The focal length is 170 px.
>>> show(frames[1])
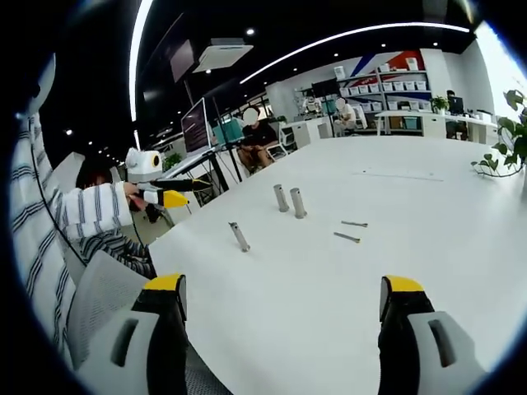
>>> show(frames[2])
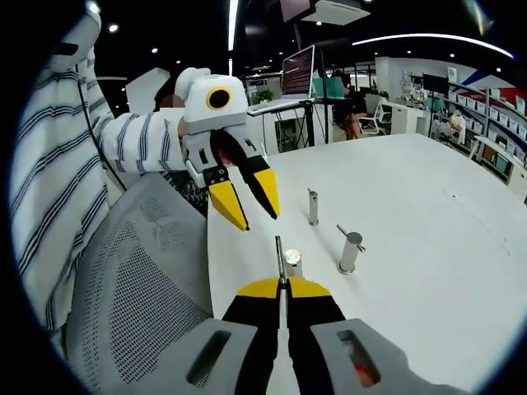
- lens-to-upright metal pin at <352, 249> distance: 0.18 m
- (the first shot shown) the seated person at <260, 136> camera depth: 2.24 m
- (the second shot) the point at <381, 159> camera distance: 0.49 m
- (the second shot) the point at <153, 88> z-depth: 2.56 m
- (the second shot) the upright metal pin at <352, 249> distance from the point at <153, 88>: 4.53 m
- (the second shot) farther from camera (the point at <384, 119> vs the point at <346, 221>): the point at <384, 119>
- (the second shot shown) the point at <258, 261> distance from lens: 0.26 m
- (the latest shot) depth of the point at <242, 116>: 0.19 m
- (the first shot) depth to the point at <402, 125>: 3.42 m
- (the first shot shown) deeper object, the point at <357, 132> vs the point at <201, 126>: the point at <357, 132>
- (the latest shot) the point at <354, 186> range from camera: 0.38 m
